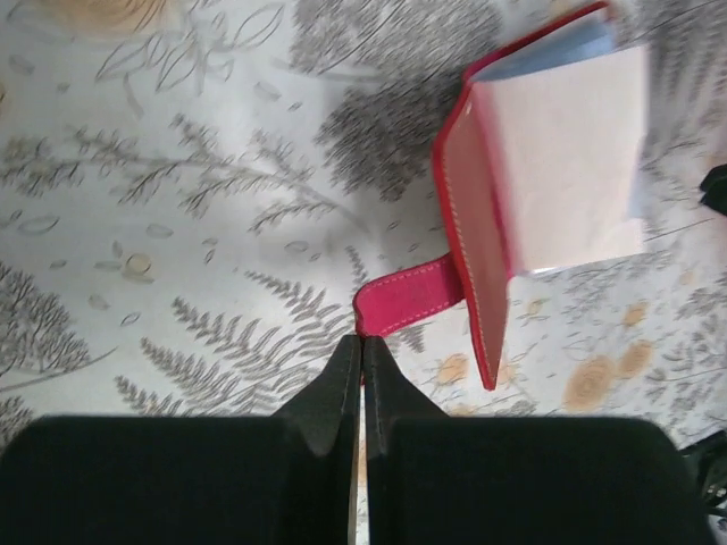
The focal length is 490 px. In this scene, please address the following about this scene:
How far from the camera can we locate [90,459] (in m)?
0.03

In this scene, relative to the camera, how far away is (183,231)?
17.8cm

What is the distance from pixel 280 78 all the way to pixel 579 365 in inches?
9.66

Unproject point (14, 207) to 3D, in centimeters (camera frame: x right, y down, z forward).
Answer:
(-11.0, -2.1, 15.4)

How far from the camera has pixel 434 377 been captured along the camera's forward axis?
0.834ft

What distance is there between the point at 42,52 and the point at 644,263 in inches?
12.29

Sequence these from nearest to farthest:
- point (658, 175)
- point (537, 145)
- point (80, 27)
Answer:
1. point (80, 27)
2. point (537, 145)
3. point (658, 175)

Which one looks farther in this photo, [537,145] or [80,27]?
[537,145]

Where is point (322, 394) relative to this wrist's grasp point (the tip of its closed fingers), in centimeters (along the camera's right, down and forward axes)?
(-0.9, 0.3, -5.5)

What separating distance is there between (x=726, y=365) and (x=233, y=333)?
0.39 m

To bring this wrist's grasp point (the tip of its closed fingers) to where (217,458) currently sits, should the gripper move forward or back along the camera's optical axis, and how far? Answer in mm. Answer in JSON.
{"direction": "back", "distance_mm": 117}

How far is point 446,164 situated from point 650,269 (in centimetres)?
21.3

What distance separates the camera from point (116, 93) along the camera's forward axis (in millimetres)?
155

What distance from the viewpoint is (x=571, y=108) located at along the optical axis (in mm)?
187

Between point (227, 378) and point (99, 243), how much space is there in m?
0.07

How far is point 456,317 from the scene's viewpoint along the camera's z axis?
9.69 inches

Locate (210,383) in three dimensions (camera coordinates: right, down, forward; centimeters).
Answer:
(-6.3, 4.6, 20.2)

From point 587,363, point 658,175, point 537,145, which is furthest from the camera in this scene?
point 587,363

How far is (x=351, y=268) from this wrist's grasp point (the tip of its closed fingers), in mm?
66

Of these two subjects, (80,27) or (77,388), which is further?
(77,388)

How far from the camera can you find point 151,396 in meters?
0.19

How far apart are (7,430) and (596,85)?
25.3 centimetres

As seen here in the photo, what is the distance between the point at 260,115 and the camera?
17.5 cm

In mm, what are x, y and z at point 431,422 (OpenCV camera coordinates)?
(5, 10, 34)

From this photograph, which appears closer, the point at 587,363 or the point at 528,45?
the point at 528,45

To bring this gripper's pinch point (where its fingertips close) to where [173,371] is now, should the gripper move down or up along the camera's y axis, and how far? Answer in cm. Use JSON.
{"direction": "down", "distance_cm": 1.9}

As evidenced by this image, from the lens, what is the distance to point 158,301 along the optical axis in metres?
0.18
